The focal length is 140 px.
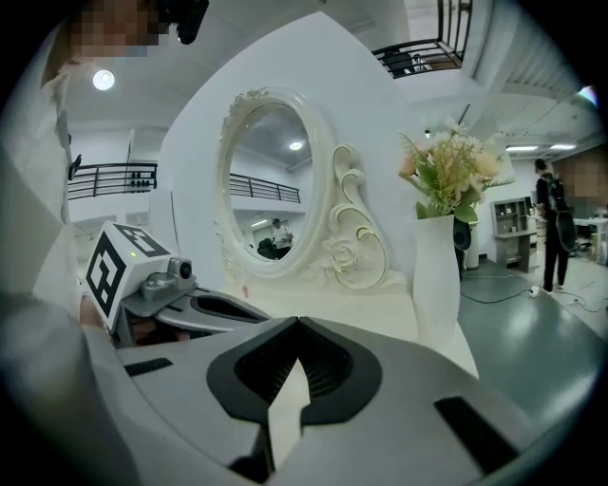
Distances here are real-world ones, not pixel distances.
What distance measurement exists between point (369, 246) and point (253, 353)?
272 mm

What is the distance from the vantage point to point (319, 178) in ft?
0.96

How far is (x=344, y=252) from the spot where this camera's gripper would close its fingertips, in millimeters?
206

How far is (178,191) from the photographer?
1.13 metres

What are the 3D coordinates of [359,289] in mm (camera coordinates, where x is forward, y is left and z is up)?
(292, -126, -93)

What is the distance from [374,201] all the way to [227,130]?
2.057ft

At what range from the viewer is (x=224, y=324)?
10.1 cm

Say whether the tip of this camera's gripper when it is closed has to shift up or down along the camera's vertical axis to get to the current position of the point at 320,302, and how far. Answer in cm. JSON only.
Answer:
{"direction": "down", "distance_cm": 7.6}

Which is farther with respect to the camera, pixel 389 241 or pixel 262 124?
pixel 262 124

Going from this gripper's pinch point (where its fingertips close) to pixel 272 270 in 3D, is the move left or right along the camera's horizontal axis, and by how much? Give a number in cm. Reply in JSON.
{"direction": "left", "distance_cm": 8.1}

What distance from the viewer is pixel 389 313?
0.684 feet

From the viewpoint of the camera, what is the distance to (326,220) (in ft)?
1.01

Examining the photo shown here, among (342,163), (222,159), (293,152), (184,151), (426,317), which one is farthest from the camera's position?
(184,151)

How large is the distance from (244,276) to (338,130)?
0.57m

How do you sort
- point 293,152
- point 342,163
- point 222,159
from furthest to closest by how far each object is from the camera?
point 222,159, point 293,152, point 342,163

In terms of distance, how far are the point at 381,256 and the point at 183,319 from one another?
1.001 ft

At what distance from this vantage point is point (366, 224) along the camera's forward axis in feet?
0.88

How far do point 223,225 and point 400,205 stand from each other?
24.52 inches

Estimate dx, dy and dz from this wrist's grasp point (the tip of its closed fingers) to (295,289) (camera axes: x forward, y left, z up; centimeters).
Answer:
(29.2, 0.9, -7.2)

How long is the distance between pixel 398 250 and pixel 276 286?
1.151 ft

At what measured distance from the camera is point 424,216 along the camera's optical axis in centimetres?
19.5

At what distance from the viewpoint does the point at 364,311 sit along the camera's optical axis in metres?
0.23

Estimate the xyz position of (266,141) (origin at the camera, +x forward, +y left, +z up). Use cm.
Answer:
(42.5, 12.1, 36.3)

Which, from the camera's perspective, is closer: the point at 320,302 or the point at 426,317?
the point at 426,317

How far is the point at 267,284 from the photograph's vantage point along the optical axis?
0.46m

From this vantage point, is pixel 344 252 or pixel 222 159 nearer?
pixel 344 252

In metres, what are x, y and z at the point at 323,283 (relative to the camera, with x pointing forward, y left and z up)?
(0.346, -0.055, -0.092)
